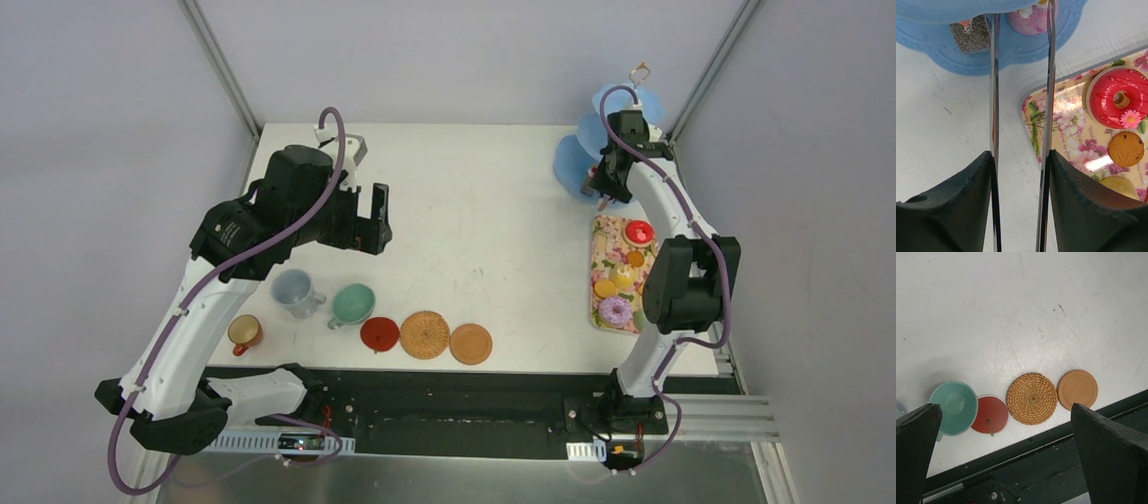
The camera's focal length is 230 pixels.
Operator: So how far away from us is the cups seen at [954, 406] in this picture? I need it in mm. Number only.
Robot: 455
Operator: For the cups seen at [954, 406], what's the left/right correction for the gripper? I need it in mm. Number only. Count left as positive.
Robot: 104
